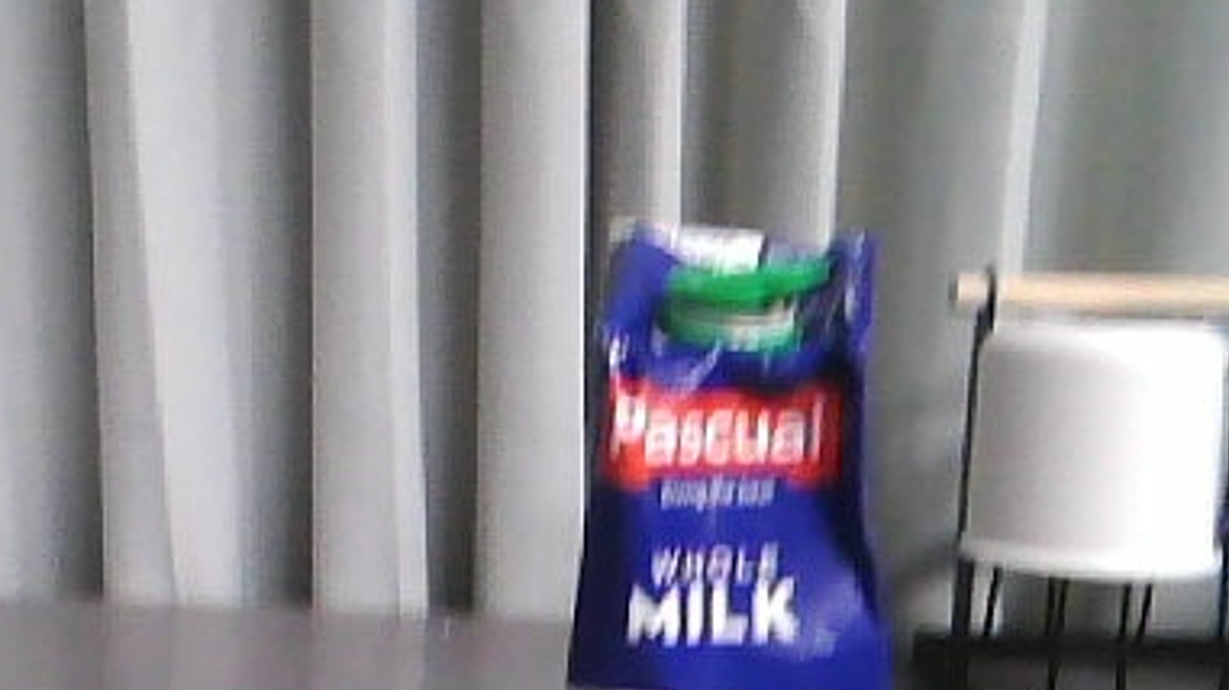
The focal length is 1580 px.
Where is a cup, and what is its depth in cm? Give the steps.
Location: (1101, 414)
Endpoints: (1143, 320), (1143, 578)
Size in pixels = 578 - 320 = 258 px
Real size ≈ 9.4 cm
Distance from the camera = focal length · real size / size in pixels = 1580 · 9.4 / 258 = 57.6 cm
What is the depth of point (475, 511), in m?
0.81
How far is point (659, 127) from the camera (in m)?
0.73
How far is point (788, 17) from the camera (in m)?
0.74
